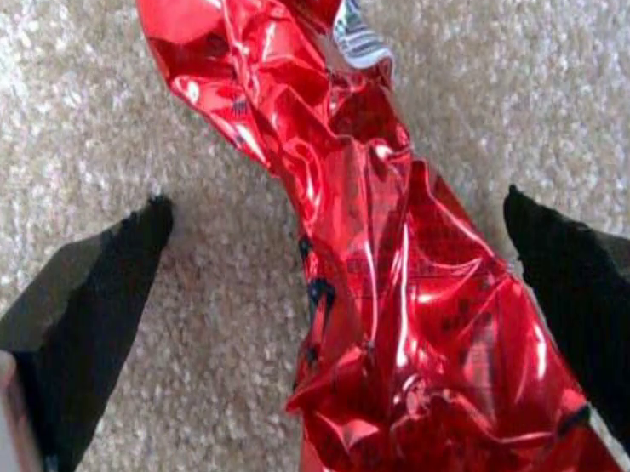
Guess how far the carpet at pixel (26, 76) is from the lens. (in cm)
12.4 centimeters

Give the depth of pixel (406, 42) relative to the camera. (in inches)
5.7 inches

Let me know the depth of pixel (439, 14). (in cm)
14.6 centimeters

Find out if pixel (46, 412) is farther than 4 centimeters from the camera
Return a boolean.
true

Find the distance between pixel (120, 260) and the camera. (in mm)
97 millimeters

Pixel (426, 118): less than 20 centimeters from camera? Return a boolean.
true

